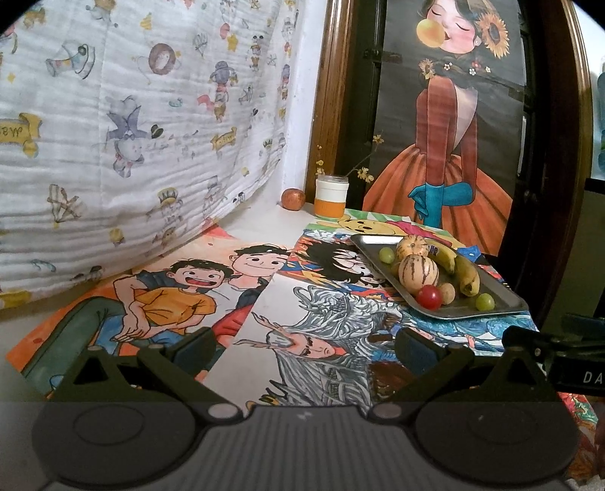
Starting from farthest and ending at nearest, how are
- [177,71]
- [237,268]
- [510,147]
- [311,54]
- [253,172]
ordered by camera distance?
[510,147] → [311,54] → [253,172] → [237,268] → [177,71]

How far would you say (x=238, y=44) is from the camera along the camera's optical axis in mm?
305

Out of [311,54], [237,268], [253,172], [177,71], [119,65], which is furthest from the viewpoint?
[311,54]

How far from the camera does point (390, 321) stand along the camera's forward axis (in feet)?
0.870

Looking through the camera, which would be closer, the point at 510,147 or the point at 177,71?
the point at 177,71

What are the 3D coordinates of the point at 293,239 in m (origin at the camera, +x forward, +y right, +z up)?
(0.495, -0.020, 0.039)

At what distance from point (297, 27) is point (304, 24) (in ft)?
0.192

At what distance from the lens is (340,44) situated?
62.1cm

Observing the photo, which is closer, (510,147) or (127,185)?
(127,185)

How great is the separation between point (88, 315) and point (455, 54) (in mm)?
1234

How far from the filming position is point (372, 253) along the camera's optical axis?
1.545 ft

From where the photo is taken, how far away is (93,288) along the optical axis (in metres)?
0.215

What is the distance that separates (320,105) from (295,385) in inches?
29.35

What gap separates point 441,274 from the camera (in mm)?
412

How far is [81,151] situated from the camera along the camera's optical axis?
15.2cm

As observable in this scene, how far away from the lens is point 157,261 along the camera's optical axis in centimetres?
30.4

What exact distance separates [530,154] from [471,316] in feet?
3.265

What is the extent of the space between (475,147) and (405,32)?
0.512 meters

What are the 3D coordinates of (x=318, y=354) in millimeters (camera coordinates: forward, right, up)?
(207, 10, -71)

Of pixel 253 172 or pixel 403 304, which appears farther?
pixel 253 172

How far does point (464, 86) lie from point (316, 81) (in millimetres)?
577

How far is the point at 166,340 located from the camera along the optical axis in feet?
0.627

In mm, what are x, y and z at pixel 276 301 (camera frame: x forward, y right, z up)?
(267, -27, -38)
